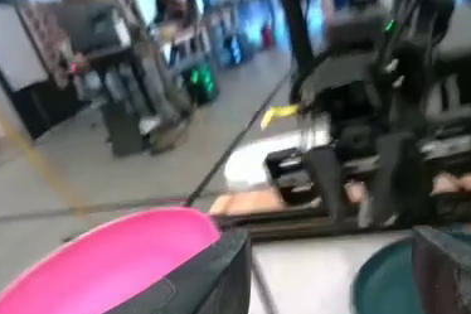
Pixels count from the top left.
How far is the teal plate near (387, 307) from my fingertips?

0.371 meters

